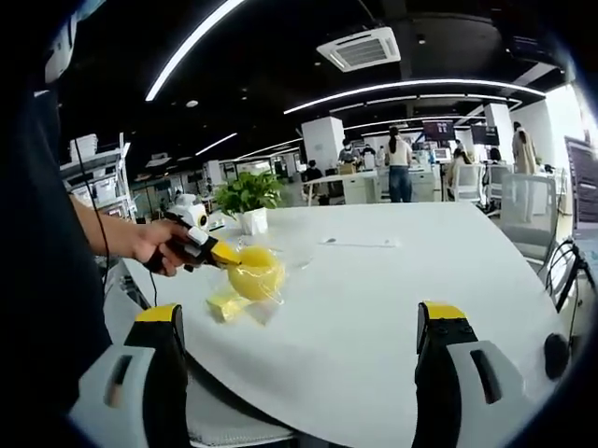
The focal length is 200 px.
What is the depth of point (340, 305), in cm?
38.5
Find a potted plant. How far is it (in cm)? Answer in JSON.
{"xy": [248, 196], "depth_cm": 90.8}
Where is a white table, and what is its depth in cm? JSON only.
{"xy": [393, 289], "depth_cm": 39.1}
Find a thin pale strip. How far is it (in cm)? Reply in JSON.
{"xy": [360, 242], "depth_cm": 69.4}
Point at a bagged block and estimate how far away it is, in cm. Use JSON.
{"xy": [225, 304], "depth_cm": 38.8}
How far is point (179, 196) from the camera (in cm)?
33.7
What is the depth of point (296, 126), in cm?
538.4
